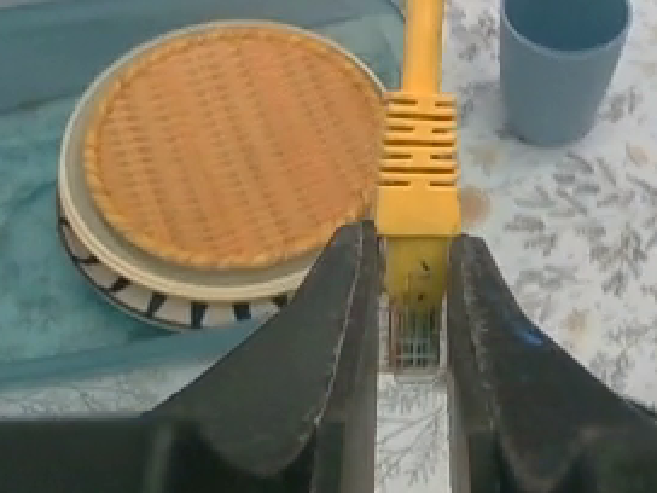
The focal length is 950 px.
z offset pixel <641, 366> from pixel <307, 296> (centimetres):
42
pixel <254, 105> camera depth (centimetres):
59
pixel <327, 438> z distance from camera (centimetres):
7
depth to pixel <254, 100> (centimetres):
59
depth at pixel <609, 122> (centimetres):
62
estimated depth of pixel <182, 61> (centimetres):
60
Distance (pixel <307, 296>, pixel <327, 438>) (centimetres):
4
